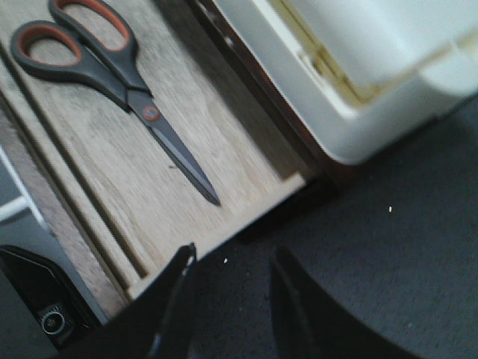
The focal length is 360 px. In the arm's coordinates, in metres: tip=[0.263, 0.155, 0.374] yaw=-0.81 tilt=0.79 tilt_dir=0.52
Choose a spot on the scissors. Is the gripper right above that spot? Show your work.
Scissors: pixel (120, 82)
Going straight down, the gripper lands at: (196, 300)
Error right in the picture ≈ -0.060 m
Error up in the picture ≈ 0.148 m
Picture right, in the arm's axes = (cos(yaw), sin(yaw)) = (cos(-0.81), sin(-0.81)) = (0.689, -0.724)
Picture up, in the arm's axes = (-sin(yaw), cos(yaw)) = (0.724, 0.689)
Move = error right × picture right + error up × picture up = -0.060 × (0.689, -0.724) + 0.148 × (0.724, 0.689) = (0.066, 0.145) m
Goal = tip + move = (0.263, 0.155) + (0.066, 0.145) = (0.329, 0.300) m
Length of the move = √(0.066² + 0.145²) = 0.159 m
Lined up (within 0.02 m)? 0.159 ≥ 0.02, so no
